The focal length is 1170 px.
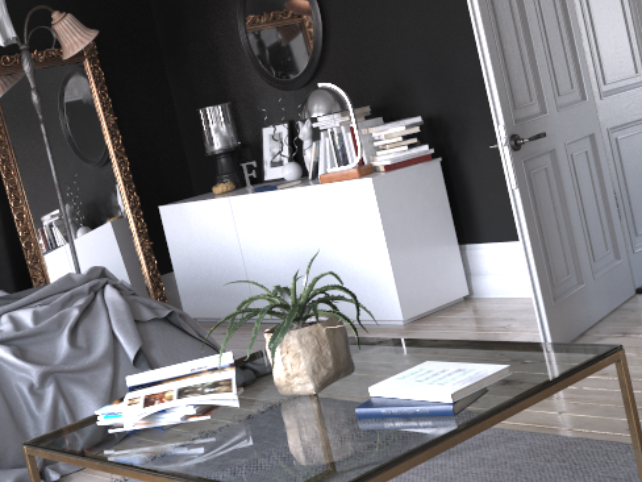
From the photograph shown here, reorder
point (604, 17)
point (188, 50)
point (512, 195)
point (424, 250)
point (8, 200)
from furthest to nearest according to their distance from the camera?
point (188, 50)
point (8, 200)
point (424, 250)
point (604, 17)
point (512, 195)

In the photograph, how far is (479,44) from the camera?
5213 millimetres

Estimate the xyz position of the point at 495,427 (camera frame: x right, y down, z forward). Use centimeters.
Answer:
(67, 72, 454)

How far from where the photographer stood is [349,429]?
9.58 ft

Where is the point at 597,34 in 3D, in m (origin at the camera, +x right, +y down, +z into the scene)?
(1.50, -1.12, 6.25)

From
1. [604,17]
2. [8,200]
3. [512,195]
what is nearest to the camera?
[512,195]

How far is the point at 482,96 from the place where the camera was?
21.9 feet

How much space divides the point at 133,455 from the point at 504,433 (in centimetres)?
173

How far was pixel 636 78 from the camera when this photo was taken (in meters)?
6.43

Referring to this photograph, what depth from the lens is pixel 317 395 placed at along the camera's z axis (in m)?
3.32

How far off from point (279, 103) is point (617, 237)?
2.63m

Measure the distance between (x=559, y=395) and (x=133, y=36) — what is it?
5397 millimetres

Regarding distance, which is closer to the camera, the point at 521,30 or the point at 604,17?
the point at 521,30

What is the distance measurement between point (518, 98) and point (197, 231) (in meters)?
3.32

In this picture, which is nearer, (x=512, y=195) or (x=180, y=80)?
(x=512, y=195)

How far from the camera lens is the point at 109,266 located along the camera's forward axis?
8.65 meters

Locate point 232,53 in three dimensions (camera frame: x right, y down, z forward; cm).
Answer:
(-65, -137, 846)

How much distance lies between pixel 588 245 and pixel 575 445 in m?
1.93

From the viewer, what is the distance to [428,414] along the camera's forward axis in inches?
113

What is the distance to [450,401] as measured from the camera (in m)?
2.83

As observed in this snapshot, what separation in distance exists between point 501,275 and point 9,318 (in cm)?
283

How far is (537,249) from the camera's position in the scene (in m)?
5.36

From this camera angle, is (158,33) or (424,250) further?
(158,33)
